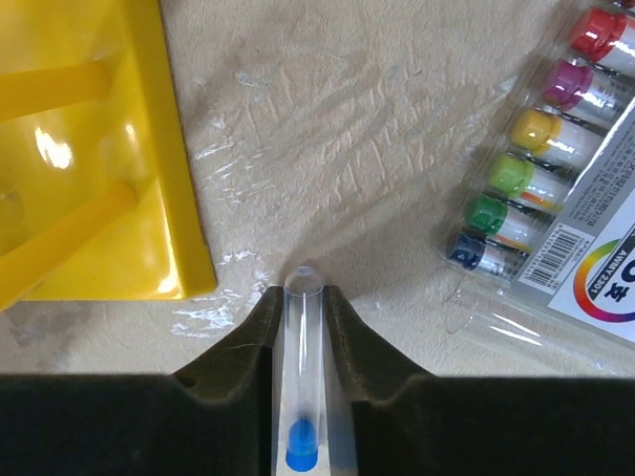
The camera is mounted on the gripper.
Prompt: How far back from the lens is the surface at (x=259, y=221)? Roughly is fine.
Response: 6 in, roughly.

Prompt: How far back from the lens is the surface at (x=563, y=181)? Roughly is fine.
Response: 5 in, roughly.

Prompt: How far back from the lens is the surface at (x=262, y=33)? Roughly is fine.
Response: 5 in, roughly.

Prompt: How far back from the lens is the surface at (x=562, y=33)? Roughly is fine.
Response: 4 in, roughly.

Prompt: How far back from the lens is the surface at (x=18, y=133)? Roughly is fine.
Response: 5 in, roughly.

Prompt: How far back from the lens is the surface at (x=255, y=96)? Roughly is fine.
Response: 5 in, roughly.

